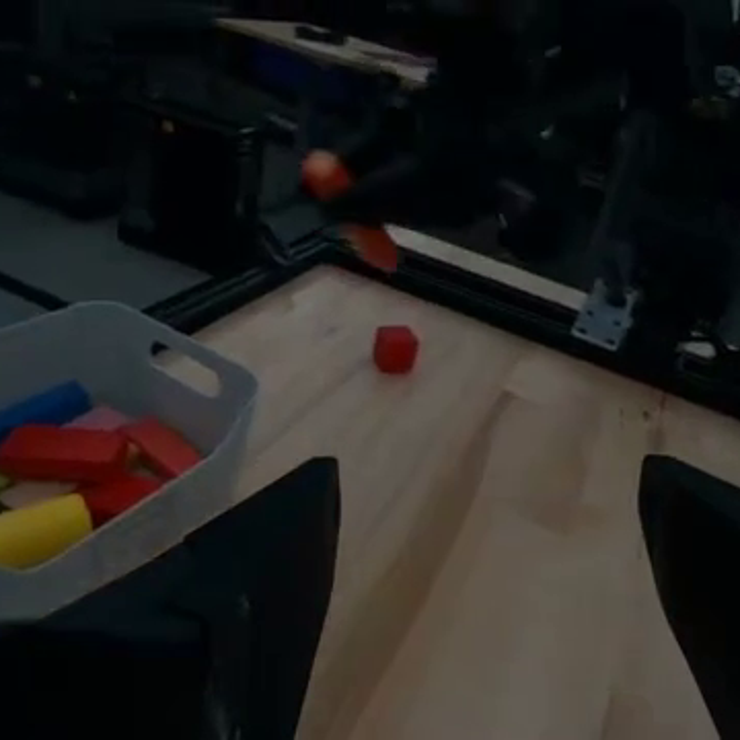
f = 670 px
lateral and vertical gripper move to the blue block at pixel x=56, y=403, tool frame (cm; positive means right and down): -23.9, 9.6
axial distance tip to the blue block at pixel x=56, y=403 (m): 0.272
